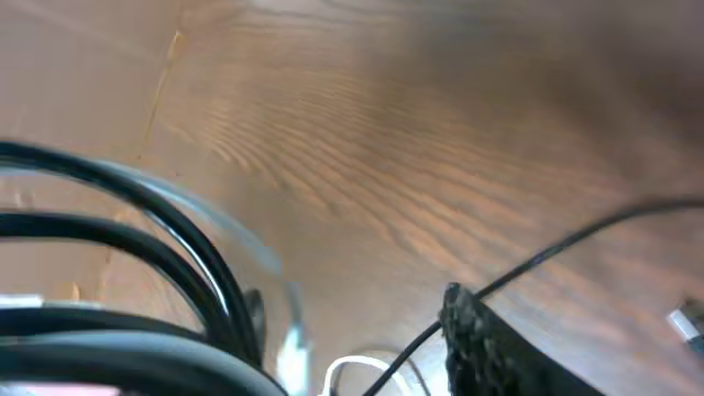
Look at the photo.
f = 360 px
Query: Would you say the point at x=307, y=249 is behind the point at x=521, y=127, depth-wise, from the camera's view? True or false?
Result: true
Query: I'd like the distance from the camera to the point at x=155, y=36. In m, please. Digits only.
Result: 0.795
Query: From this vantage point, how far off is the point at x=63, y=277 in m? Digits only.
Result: 0.821
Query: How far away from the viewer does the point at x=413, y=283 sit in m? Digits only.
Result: 0.272
